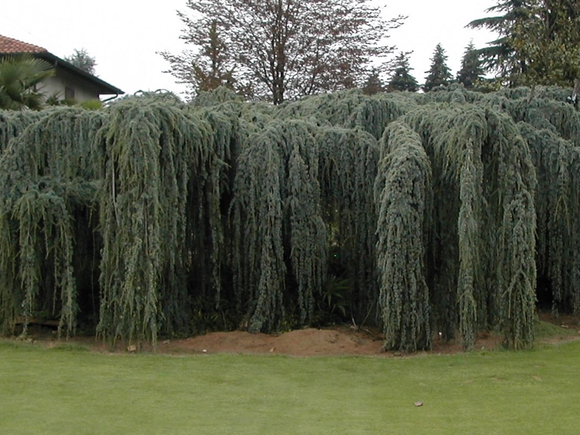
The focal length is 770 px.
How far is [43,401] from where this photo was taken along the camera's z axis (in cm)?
719

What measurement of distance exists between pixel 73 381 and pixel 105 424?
68.1 inches

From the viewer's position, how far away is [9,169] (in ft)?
33.8

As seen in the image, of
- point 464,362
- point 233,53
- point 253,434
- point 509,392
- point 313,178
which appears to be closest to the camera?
point 253,434

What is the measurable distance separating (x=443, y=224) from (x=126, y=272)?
4180mm

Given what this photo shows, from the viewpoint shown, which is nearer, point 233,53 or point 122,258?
point 122,258

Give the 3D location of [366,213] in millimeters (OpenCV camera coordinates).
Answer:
(1105, -54, 11097)

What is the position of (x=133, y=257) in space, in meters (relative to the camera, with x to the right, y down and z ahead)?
(-1.96, 0.50, 9.65)

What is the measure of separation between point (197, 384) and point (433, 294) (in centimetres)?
372

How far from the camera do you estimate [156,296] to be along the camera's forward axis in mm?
9996

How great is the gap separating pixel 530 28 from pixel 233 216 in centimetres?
1199

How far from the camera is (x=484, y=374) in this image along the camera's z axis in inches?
331

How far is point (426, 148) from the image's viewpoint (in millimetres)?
10543

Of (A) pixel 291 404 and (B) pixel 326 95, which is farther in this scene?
(B) pixel 326 95

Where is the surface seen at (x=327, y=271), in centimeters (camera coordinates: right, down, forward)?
(57, 82, 1168)

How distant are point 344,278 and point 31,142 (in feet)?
16.2

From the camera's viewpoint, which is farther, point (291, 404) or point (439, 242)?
point (439, 242)

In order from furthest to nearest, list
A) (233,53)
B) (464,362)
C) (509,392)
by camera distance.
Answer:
(233,53)
(464,362)
(509,392)

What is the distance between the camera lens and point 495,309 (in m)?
9.84

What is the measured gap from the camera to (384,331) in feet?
32.9

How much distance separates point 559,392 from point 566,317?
16.7ft

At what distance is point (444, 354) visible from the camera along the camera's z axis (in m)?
9.66

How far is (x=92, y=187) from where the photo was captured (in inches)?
417
